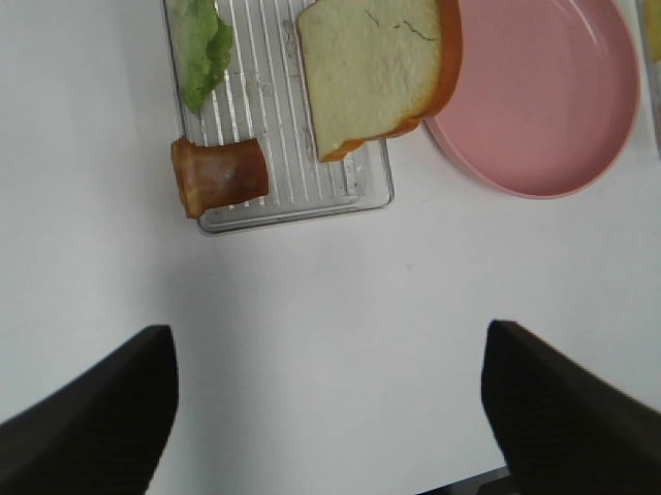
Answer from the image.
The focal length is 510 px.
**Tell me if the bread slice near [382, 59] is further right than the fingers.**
Yes

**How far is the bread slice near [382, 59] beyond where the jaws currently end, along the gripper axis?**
21.7 centimeters forward.

